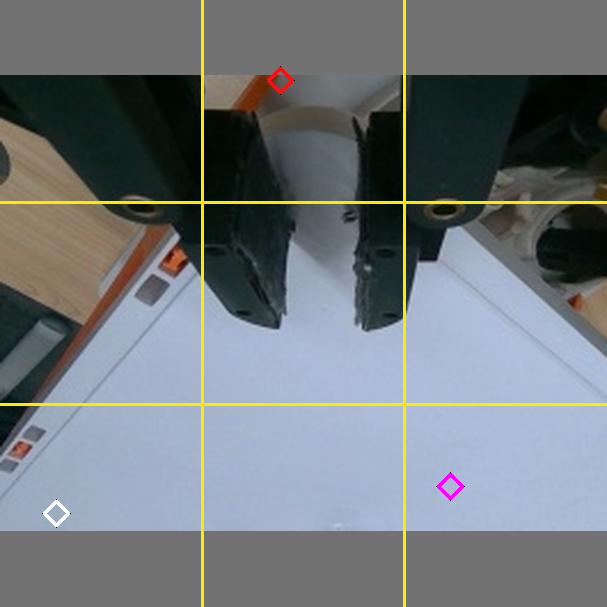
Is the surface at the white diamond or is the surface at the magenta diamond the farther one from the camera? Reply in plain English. Between the surface at the white diamond and the surface at the magenta diamond, the object deeper in the scene is the surface at the white diamond.
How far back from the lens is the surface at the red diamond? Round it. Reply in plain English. The distance from the camera to the surface at the red diamond comes out to 0.24 m.
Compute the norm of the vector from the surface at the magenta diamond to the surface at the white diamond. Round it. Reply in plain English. The Euclidean distance from the surface at the magenta diamond to the surface at the white diamond measures 0.16 m.
